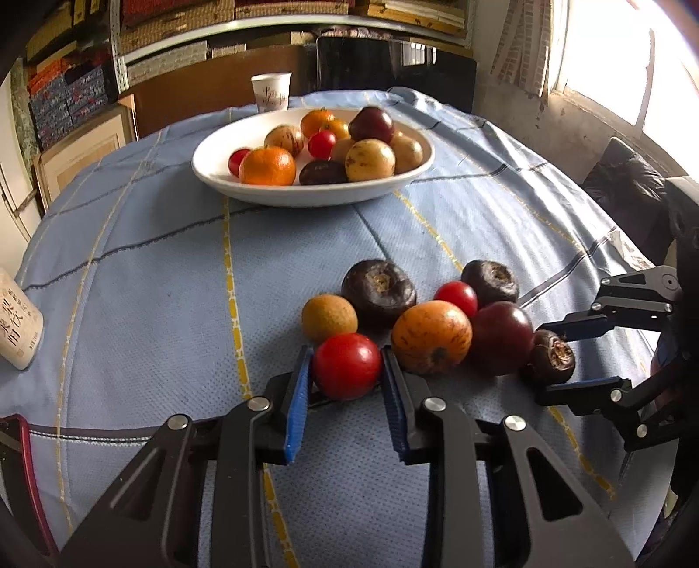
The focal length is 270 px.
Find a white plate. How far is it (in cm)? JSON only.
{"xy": [209, 162], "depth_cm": 23.2}
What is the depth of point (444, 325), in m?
0.114
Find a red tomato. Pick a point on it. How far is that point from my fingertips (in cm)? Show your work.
Where the fingertips would meet: pixel (345, 358), depth: about 13.1 cm
Red tomato: pixel (345, 365), depth: about 10.3 cm
Ahead = object depth - fingertip depth = 10.3 - 13.1 = -2.8 cm
Right of the fingertips: about 0.0 cm
Down from the fingertips: about -0.4 cm
Total distance = sqrt(ahead^2 + right^2 + down^2) = sqrt((-2.8)^2 + 0.0^2 + (-0.4)^2) = 2.8 cm
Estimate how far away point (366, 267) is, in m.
0.151
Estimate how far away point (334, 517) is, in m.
0.085
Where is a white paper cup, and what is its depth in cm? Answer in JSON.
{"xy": [270, 87], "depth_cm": 34.9}
